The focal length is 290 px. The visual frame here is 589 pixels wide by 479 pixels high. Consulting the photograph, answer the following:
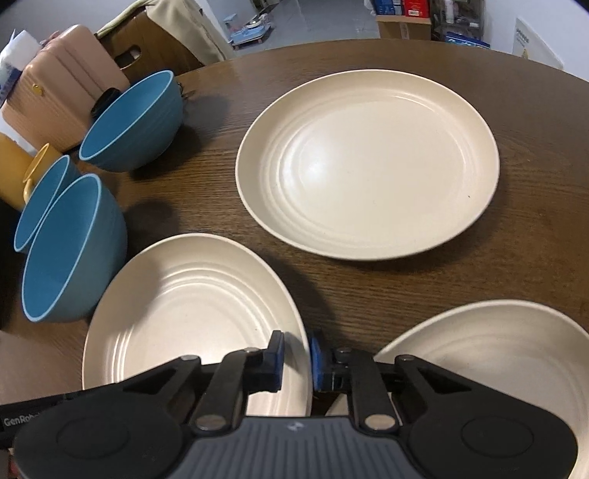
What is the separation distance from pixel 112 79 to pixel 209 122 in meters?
0.332

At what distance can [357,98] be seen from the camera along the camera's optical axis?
0.253m

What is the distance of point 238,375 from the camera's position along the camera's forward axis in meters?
0.076

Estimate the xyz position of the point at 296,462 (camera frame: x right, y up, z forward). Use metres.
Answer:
(0.000, -0.040, 0.040)

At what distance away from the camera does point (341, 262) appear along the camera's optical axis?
0.646 feet

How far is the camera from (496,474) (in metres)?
0.028

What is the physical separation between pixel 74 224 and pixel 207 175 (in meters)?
0.182

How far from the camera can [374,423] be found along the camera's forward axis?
51 mm

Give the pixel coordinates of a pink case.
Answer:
[59, 87]

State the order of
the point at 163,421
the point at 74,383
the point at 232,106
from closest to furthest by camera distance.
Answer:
the point at 163,421
the point at 74,383
the point at 232,106

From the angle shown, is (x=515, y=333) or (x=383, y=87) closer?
(x=515, y=333)

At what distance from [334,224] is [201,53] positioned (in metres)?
0.586

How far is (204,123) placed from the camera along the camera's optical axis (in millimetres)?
330

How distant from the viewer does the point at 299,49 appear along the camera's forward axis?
36.3 cm

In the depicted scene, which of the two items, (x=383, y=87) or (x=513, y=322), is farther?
(x=383, y=87)

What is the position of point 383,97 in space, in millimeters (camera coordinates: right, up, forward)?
(84, 137, 242)

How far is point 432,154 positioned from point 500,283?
11.2 centimetres

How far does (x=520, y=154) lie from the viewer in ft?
0.633
